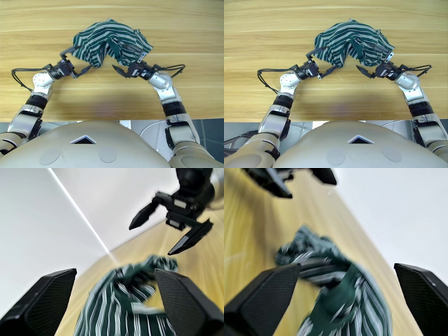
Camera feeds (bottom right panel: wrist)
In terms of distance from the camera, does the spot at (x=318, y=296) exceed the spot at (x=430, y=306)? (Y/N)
Y.

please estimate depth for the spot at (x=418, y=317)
It's roughly 6.6cm from the lens.

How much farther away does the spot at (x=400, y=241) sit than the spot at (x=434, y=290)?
Depth difference is 52.9cm.

